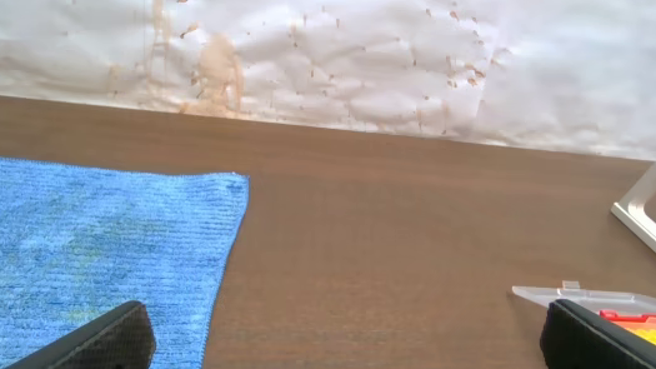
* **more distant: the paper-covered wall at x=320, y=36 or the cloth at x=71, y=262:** the paper-covered wall
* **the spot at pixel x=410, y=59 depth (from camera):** 22.7 inches
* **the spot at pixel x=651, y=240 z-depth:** 17.2 inches
